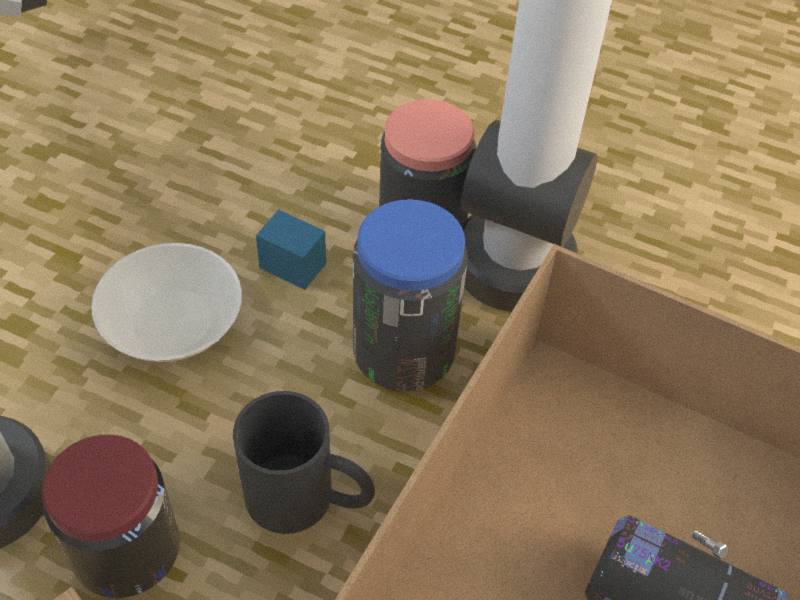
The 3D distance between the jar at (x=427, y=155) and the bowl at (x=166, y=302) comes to 10.1 inches.
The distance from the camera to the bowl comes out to 35.2 inches.
